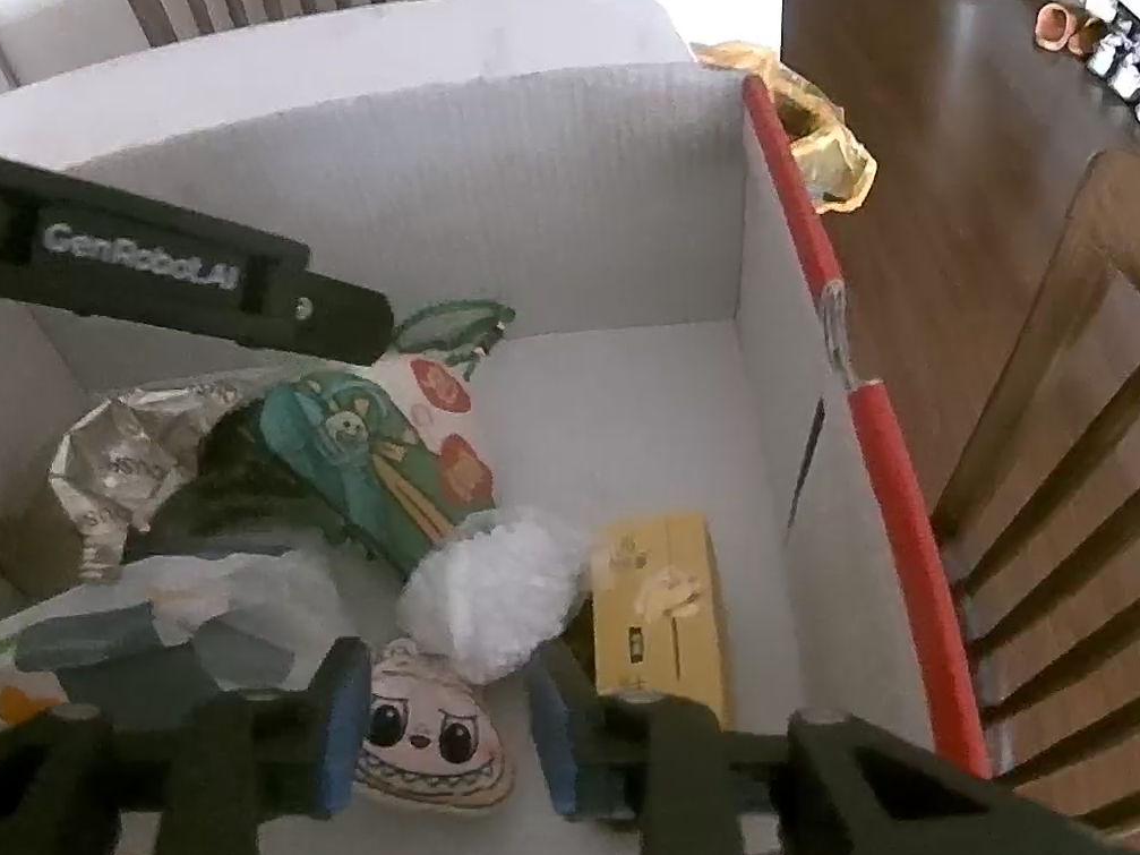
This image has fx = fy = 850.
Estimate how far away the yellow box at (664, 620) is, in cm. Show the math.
True span: about 3.2 cm
Edge pixels: (593, 625), (720, 617)
Span in the image = sqrt((720 - 593)^2 + (625 - 617)^2) = 127 px
Distance = focal length * true span / span in the image = 850 * 3.2 / 127 = 21.4 cm
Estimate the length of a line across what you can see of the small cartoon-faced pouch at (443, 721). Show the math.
True span: about 3.6 cm
Edge pixels: (430, 807), (452, 671)
Span in the image = sqrt((452 - 430)^2 + (807 - 671)^2) = 138 px
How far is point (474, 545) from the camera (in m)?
0.220
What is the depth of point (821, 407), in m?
0.184
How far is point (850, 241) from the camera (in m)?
1.361
